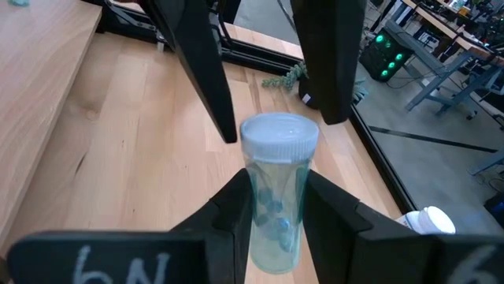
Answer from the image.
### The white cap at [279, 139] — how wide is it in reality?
25 millimeters

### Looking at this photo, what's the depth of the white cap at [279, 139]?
81 millimeters

